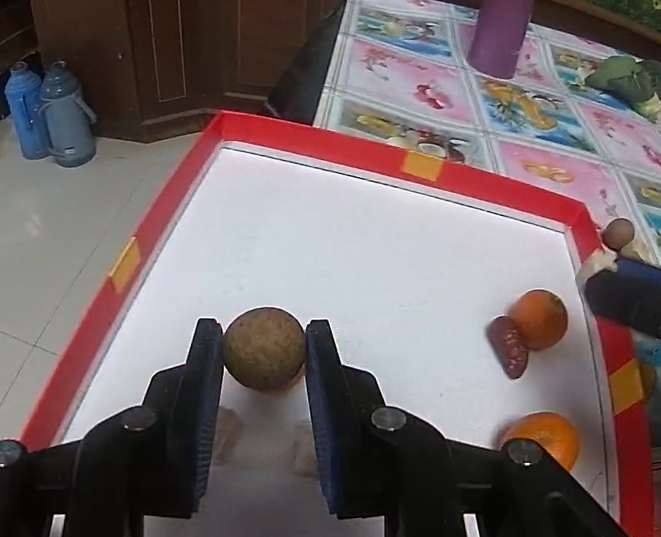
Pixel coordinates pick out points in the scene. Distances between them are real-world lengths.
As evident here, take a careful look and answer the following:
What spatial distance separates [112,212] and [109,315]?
4.247 feet

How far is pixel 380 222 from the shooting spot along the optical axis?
0.27m

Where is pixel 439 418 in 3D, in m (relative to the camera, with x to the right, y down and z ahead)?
(0.051, 0.068, 0.195)

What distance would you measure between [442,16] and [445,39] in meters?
0.07

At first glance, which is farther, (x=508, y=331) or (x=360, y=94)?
(x=360, y=94)

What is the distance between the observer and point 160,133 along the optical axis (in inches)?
60.80

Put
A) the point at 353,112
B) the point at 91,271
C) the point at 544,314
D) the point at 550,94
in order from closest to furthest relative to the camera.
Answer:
the point at 544,314, the point at 353,112, the point at 550,94, the point at 91,271

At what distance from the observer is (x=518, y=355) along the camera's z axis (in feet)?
0.69

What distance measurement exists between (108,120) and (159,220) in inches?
60.71

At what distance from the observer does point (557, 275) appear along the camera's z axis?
0.27 m

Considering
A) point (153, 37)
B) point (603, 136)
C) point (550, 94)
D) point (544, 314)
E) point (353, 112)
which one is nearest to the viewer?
point (544, 314)

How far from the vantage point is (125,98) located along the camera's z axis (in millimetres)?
1393

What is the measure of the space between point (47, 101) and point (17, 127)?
21.5 cm

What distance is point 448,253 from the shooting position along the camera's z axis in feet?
0.87

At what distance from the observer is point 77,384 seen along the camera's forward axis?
16.2cm

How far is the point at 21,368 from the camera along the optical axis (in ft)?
3.05

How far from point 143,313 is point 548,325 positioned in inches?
7.91

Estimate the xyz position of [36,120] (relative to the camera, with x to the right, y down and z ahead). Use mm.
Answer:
(-1031, -506, 1292)

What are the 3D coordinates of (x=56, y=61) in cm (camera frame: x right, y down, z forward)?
(-98.2, -74.0, 129.5)

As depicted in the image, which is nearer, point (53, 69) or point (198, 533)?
point (198, 533)

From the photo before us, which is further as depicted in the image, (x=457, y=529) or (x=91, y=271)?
(x=91, y=271)

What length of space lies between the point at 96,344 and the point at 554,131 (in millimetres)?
446

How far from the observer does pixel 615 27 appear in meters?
1.11
